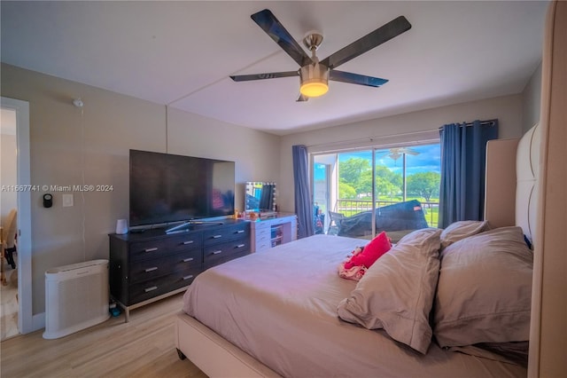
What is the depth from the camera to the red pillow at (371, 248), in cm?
177.4
